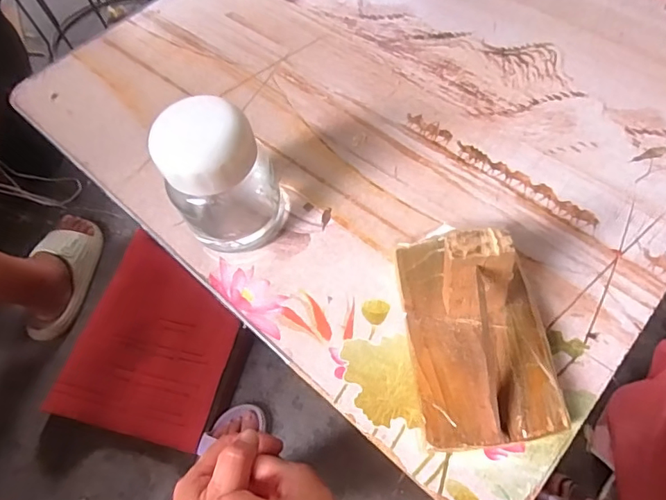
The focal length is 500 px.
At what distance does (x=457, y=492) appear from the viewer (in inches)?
11.92

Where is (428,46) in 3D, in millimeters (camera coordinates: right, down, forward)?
(97, -207, 498)

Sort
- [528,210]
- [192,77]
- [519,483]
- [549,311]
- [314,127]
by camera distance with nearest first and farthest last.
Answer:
[519,483]
[549,311]
[528,210]
[314,127]
[192,77]

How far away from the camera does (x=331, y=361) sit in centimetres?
35.1

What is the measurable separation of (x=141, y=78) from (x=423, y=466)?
452 millimetres

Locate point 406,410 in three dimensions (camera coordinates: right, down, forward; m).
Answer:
(0.049, 0.105, 0.329)

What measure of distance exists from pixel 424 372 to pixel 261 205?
17.7 centimetres

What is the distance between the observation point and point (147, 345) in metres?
0.901

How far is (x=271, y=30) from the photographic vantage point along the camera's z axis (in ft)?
1.769

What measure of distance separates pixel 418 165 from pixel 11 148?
3.249 ft

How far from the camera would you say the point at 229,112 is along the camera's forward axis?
32.4 cm

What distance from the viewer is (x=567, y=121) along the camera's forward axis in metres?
0.432

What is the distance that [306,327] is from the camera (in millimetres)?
366

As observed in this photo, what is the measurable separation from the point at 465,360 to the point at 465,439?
48 millimetres

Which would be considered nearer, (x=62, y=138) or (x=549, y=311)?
(x=549, y=311)

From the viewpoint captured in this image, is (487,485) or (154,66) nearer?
(487,485)

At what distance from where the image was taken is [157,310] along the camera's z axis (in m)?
0.923

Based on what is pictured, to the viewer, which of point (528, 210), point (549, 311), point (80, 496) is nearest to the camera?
point (549, 311)

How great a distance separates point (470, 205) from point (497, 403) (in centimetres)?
16.2

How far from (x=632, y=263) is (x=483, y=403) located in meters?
0.163

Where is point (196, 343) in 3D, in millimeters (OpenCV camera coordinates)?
(-236, 162, 895)

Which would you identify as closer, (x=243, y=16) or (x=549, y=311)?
(x=549, y=311)

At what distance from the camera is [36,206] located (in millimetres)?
1105
